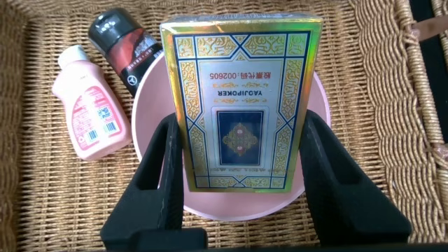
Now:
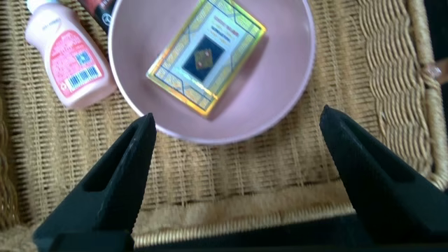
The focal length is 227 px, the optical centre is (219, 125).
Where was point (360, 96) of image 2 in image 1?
[370, 162]
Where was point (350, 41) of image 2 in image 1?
[359, 108]
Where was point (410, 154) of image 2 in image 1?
[424, 231]
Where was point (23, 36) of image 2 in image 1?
[49, 86]
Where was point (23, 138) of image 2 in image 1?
[32, 185]
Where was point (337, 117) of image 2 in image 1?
on the gripper
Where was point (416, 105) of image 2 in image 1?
[428, 182]
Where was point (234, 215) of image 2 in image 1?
out of view
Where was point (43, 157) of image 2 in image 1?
[49, 205]
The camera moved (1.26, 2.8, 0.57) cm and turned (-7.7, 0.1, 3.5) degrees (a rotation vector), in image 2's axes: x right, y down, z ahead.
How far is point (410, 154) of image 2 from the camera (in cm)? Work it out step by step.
In image 1: (424, 231)
Lens distortion: small
Without the rotation = (424, 231) rotated by (7.7, -0.1, -3.5) degrees = (418, 184)
Disparity in y = 184 - 154 = 30 px
Pixels from centre = 184 - 125 = 59 px
Depth = (focal length * move down - pixels from centre * move ahead) / disparity = (227 * 2.8 - 59 * 0.57) / 30 = (635.6 - 33.63) / 30 = 601.97 / 30 = 20.1 cm
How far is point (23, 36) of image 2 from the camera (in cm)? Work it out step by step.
In image 1: (49, 86)
Lens distortion: small
Without the rotation = (49, 86) rotated by (7.7, -0.1, -3.5) degrees = (40, 65)
Disparity in y = 65 - 36 = 29 px
Pixels from centre = 65 - 125 = -60 px
Depth = (focal length * move down - pixels from centre * move ahead) / disparity = (227 * 2.8 - (-60) * 0.57) / 29 = (635.6 - (-34.2)) / 29 = 669.8 / 29 = 23.1 cm
